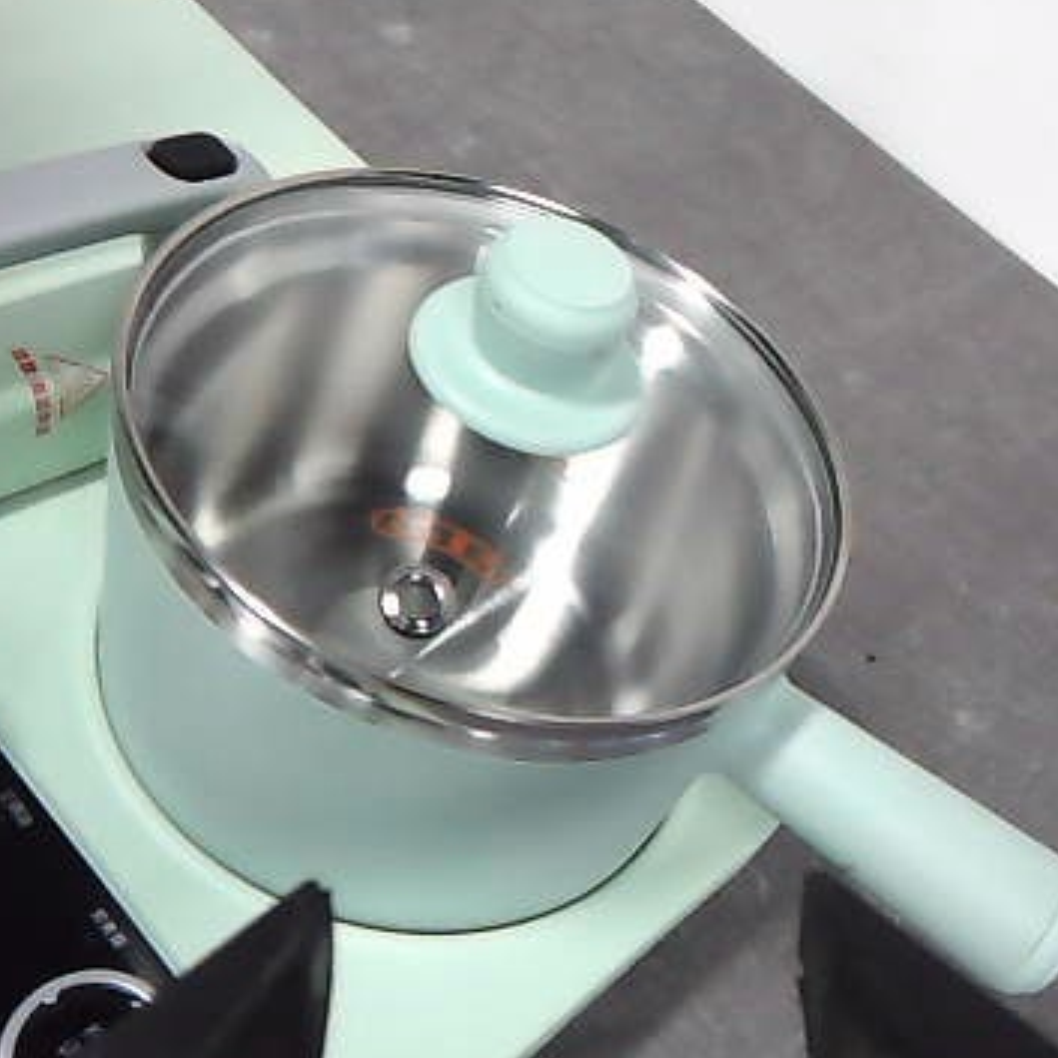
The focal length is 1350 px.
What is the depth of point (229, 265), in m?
0.296
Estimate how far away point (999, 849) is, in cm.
28.9
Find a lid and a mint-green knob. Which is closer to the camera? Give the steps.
Lid: pixel (496, 543), depth ~ 31.8 cm
Mint-green knob: pixel (523, 349), depth ~ 26.0 cm
Comparison: 26.0 < 31.8
Closer to the camera: mint-green knob
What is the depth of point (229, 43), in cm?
44.2
